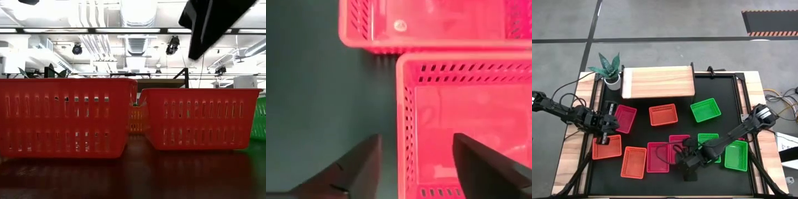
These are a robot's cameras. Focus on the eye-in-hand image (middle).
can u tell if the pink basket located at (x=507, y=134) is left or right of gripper I'd say right.
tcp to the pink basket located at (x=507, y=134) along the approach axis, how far Still 8.3 cm.
